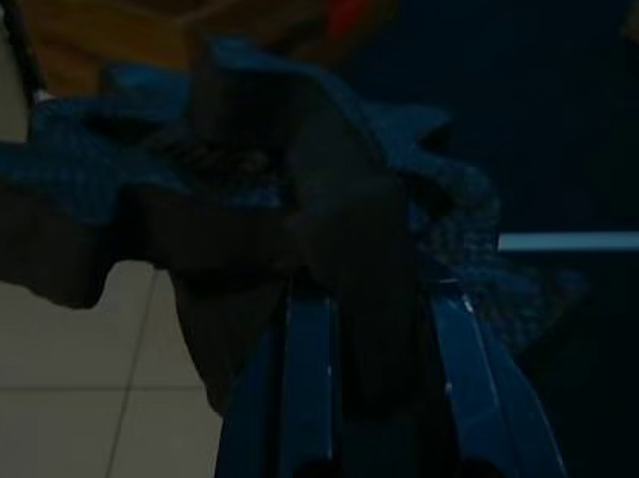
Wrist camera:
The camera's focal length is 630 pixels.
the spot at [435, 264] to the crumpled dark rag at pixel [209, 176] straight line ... 4.3cm
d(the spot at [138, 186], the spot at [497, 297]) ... 6.2cm
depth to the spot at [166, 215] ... 10.9cm
